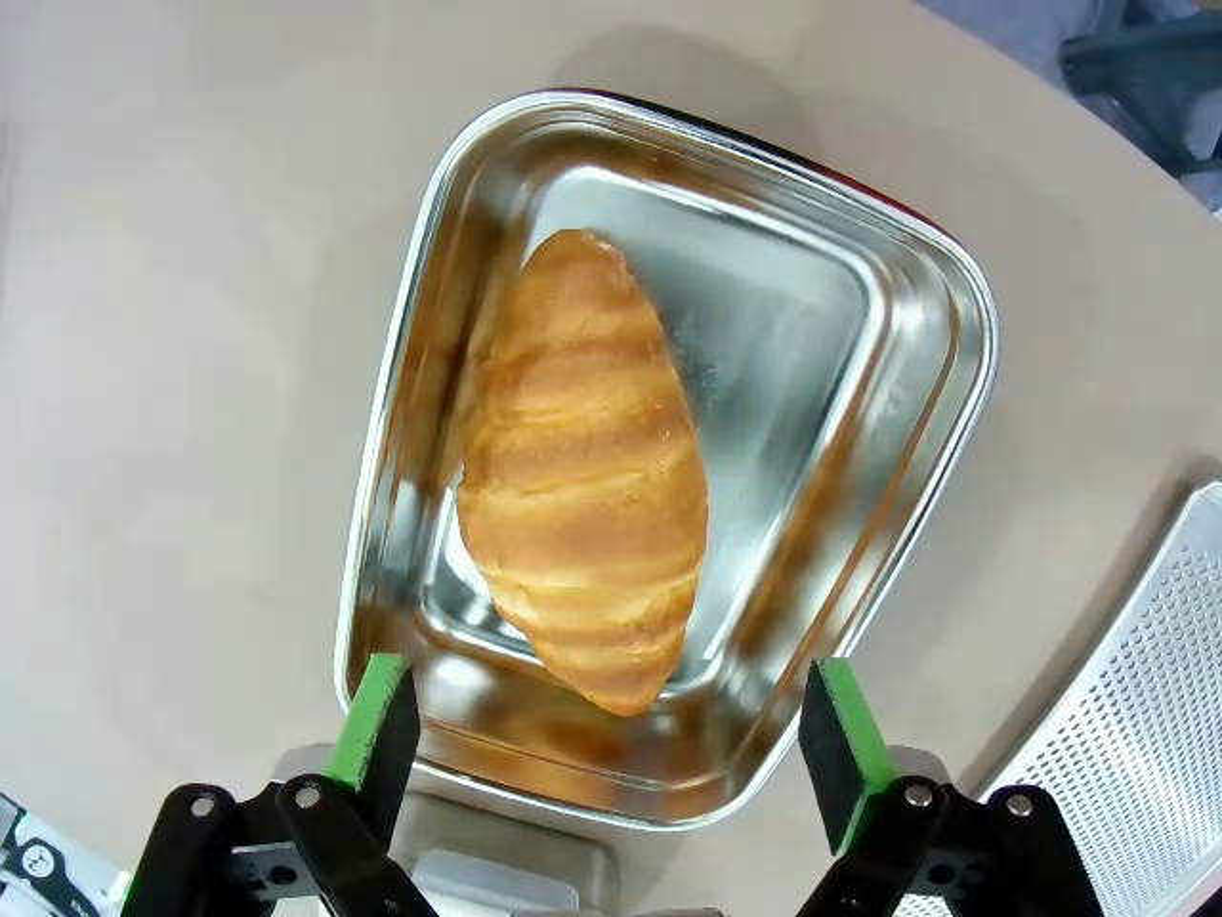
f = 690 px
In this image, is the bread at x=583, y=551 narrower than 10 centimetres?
yes

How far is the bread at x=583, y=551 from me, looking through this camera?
About 16.8 centimetres from the camera.

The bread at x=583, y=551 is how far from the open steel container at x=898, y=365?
I get 9.6 centimetres.

